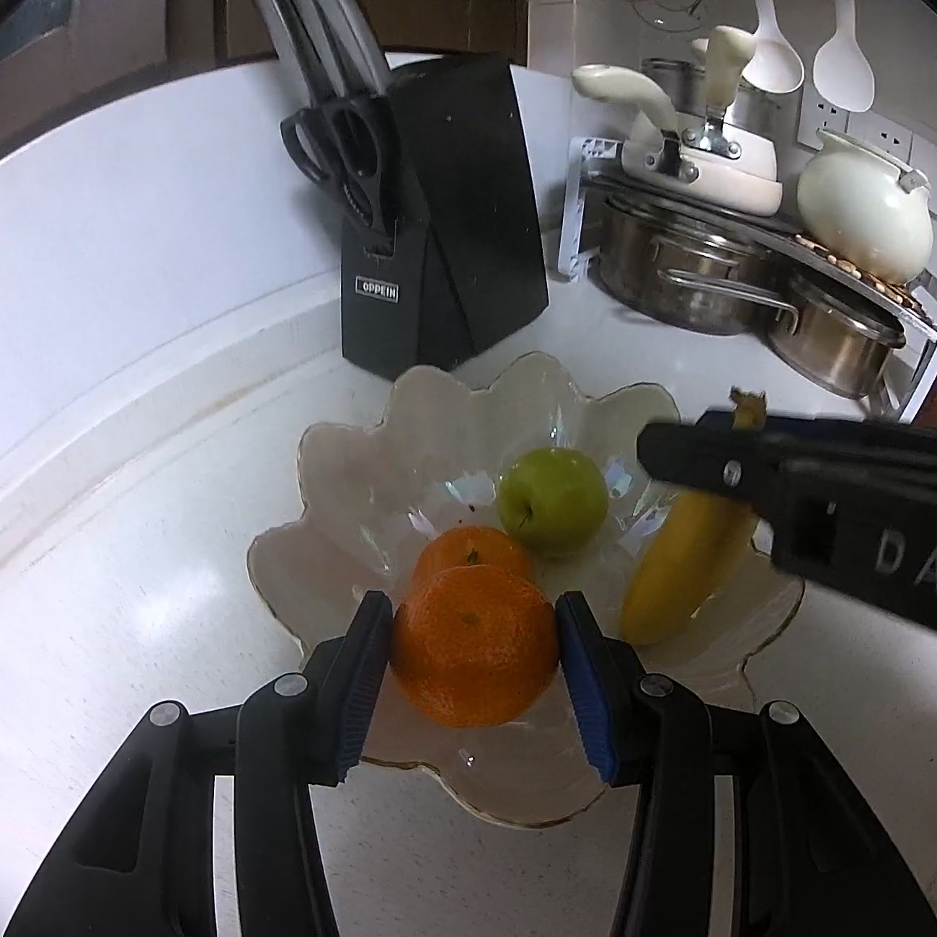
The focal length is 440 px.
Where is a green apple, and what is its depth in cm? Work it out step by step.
Position in the image: (553, 500)
Opposite edges: (511, 463), (595, 535)
Size in the image = sqrt((595 - 511)^2 + (535 - 463)^2) = 111 px
Physical size: about 4.8 cm
Distance from the camera = focal length * physical size / size in the image = 440 * 4.8 / 111 = 19.0 cm
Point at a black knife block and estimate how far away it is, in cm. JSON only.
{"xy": [440, 217], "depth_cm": 21.9}
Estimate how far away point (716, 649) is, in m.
0.134
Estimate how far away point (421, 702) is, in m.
0.100
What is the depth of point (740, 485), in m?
0.083
